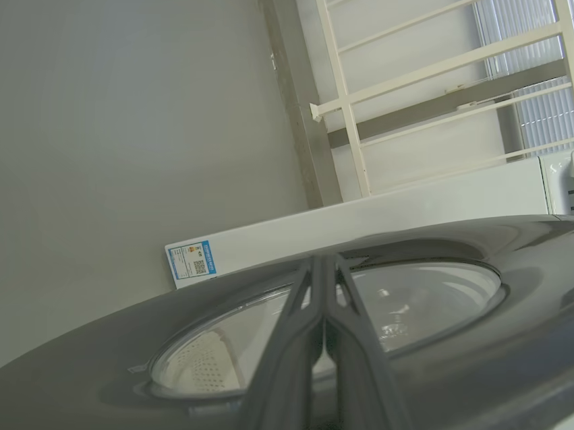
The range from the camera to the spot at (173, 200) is 28.9 in.
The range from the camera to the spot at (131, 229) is 25.5 in.
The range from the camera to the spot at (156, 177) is 28.0 in.
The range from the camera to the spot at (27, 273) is 19.7 in.
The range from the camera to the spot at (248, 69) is 42.6 in.
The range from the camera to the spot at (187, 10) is 34.3 in.
